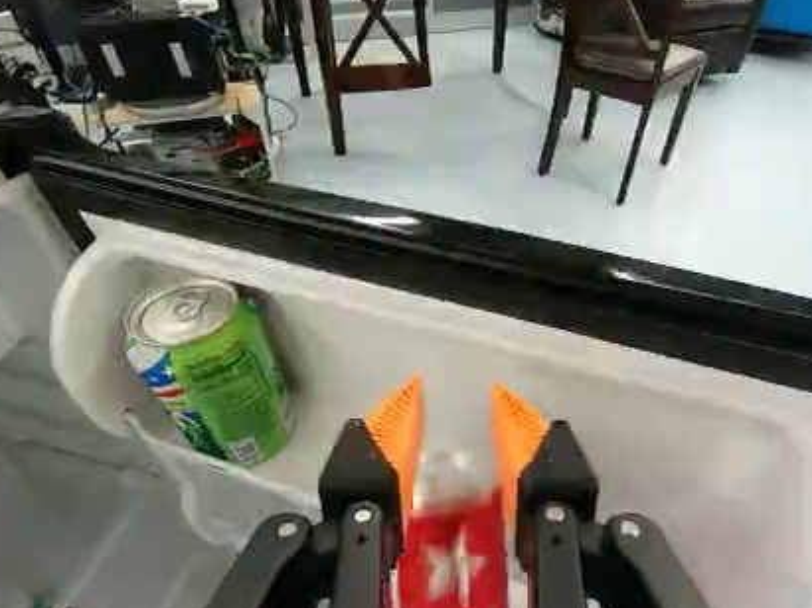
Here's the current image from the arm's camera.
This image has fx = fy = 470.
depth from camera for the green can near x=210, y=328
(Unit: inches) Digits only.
9.8
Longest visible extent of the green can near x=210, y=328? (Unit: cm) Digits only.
11.6
